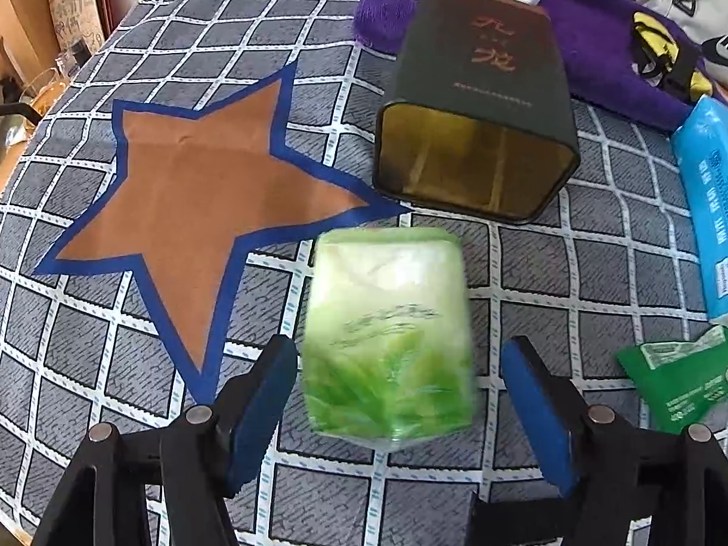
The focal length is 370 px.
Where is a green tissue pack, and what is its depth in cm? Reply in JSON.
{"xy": [387, 340], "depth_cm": 11.3}
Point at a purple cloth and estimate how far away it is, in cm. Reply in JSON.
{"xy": [592, 19], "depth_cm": 29.3}
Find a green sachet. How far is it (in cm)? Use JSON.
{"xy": [681, 378], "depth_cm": 13.3}
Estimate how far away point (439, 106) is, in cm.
12.1
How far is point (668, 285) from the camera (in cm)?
17.3
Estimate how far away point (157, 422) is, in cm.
11.4
